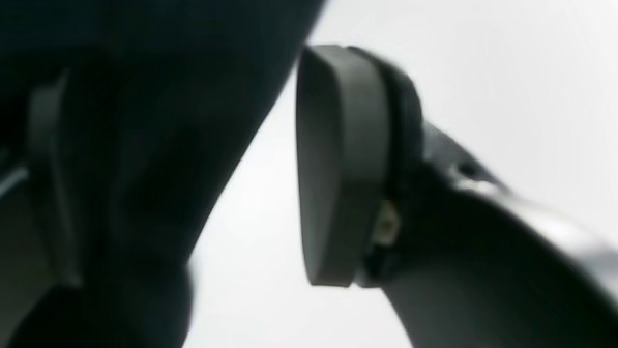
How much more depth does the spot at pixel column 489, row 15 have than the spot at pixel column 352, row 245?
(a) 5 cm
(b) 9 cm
(b) 9 cm
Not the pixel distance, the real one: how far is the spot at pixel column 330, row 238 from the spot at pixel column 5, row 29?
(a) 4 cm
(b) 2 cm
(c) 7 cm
(c) 7 cm
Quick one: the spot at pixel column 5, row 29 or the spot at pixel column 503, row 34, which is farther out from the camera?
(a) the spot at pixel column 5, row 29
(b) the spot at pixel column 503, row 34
(b) the spot at pixel column 503, row 34
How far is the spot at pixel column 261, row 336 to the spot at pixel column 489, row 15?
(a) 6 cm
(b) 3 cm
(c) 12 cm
(c) 12 cm
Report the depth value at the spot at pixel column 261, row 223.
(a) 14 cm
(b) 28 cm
(a) 14 cm
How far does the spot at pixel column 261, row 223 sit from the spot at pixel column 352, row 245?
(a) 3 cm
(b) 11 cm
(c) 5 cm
(c) 5 cm
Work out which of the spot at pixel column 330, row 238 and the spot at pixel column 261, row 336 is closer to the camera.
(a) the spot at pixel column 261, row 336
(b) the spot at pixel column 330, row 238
(b) the spot at pixel column 330, row 238
